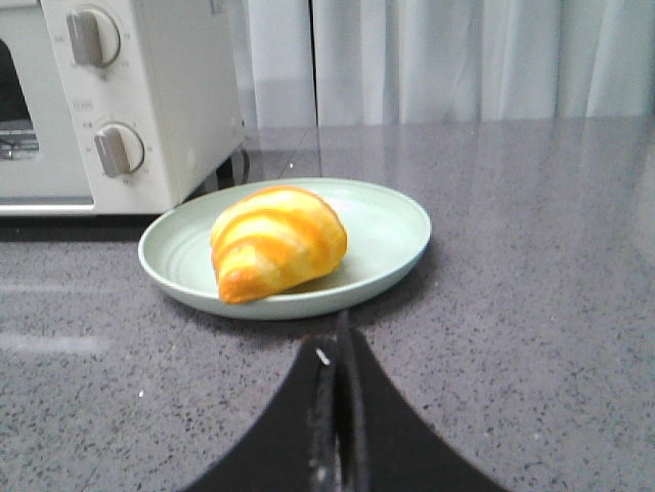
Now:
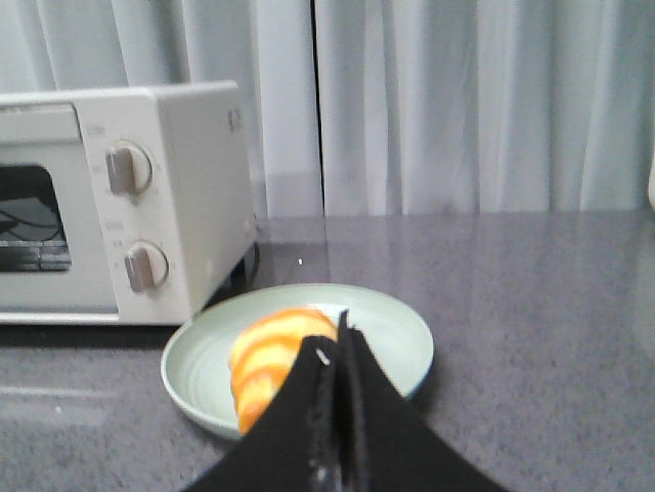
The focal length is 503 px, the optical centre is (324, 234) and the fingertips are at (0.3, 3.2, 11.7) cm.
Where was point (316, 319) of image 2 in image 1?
[305, 194]
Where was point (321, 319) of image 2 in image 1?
[311, 195]
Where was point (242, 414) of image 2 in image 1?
[222, 281]
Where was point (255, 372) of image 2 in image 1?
[237, 241]
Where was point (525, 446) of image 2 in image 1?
[527, 318]
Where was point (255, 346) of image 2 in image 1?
[238, 220]
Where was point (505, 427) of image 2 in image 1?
[505, 302]
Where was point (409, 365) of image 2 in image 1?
[404, 250]
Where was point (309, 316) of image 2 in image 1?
[298, 191]
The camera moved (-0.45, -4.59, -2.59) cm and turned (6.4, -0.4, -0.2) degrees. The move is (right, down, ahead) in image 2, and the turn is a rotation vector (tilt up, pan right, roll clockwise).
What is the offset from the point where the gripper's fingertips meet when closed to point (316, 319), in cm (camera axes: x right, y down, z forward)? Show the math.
Same point in image 1: (305, 194)
Lens distortion: small
With the camera's turn undone = (305, 194) rotated by (-6.4, 0.4, 0.2) degrees = (309, 250)
Shift in y = 250 - 319 = -69 px
Pixels from centre = 250 - 234 = 16 px
Depth = (focal length · move down - pixels from centre · move ahead) / shift = (503 · (-4.59) - 16 · (-2.59)) / (-69) = (-2308.77 - (-41.44)) / (-69) = -2267.33 / (-69) = 32.9 cm
Right of the camera = (x - centre x) · depth / focal length = (316 - 324) · 32.9 / 503 = -0.5 cm
Down from the camera = (y - centre y) · depth / focal length = (319 - 234) · 32.9 / 503 = 5.6 cm
Offset = (right, down, depth) - fingertips = (-0.5, 5.6, 32.9) - (0.3, 3.2, 11.7) = (-0.8, 2.4, 21.2) cm
Would the fingertips close on that exact spot? no
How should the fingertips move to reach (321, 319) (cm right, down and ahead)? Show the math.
Same point in image 1: (311, 195)
Lens distortion: small
With the camera's turn undone = (311, 195) rotated by (-6.4, 0.4, 0.2) degrees = (315, 251)
Shift in y = 251 - 319 = -68 px
Pixels from centre = 251 - 234 = 17 px
Depth = (focal length · move down - pixels from centre · move ahead) / shift = (503 · (-4.59) - 17 · (-2.59)) / (-68) = (-2308.77 - (-44.03)) / (-68) = -2264.74 / (-68) = 33.3 cm
Right of the camera = (x - centre x) · depth / focal length = (321 - 324) · 33.3 / 503 = -0.2 cm
Down from the camera = (y - centre y) · depth / focal length = (319 - 234) · 33.3 / 503 = 5.6 cm
Offset = (right, down, depth) - fingertips = (-0.2, 5.6, 33.3) - (0.3, 3.2, 11.7) = (-0.5, 2.4, 21.6) cm
Would the fingertips close on that exact spot? no
